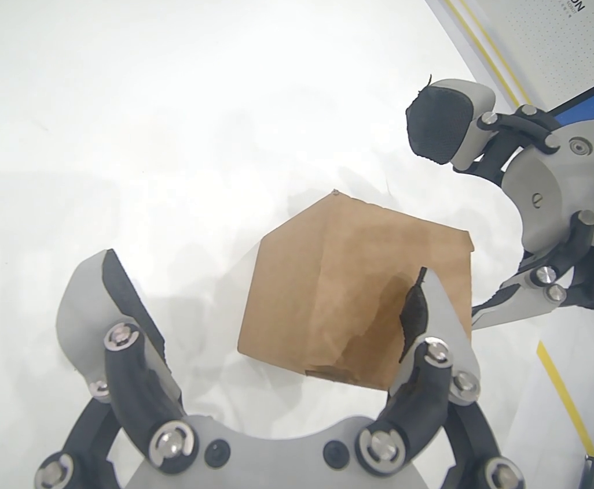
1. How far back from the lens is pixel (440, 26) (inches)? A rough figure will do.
About 18 inches.
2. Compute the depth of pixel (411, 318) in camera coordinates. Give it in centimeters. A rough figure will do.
About 11 centimeters.
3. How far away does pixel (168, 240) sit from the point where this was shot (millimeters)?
About 163 millimeters.
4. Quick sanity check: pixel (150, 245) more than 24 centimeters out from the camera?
No.
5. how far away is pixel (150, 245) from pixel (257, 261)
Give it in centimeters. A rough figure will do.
About 7 centimeters.
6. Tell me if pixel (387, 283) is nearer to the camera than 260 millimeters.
Yes.
